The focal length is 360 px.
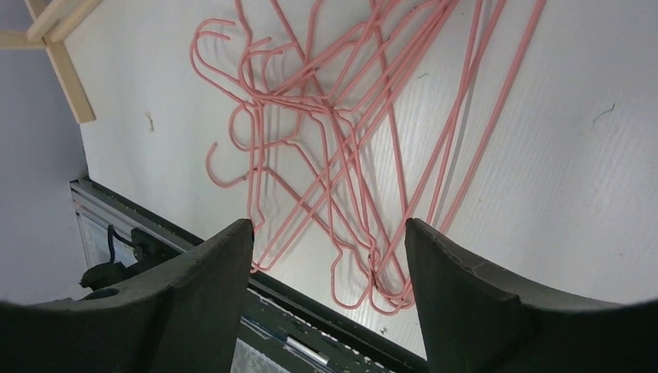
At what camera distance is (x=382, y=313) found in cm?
40.8

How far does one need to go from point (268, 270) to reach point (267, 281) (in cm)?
2.6

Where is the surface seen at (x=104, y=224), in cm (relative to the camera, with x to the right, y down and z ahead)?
(-45.4, 7.6, 72.9)

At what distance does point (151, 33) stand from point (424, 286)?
50.2 centimetres

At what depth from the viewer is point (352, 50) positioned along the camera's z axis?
1.110ft

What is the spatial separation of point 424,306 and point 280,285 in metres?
0.419

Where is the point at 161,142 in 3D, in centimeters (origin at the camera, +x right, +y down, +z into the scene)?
(-24.9, -6.5, 54.0)

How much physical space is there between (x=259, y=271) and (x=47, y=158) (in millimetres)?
513

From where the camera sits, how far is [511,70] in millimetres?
276

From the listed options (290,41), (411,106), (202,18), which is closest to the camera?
(411,106)

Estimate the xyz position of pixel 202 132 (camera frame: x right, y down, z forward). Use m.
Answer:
(-0.170, -0.073, 0.485)

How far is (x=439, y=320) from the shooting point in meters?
0.103

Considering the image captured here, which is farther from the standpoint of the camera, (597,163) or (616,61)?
(597,163)

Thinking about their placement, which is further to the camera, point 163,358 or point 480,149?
point 480,149

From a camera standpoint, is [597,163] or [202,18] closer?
[597,163]

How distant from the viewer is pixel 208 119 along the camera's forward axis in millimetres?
472

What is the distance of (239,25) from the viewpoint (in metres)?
0.396

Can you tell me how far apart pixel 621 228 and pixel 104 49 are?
26.11 inches

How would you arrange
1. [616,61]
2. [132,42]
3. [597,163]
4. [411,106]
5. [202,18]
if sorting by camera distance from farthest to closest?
[132,42] > [202,18] > [411,106] > [597,163] > [616,61]

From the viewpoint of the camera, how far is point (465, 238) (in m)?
0.343

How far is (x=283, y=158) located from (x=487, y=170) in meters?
0.224

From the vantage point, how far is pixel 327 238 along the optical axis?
0.432m

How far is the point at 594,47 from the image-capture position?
24.7cm
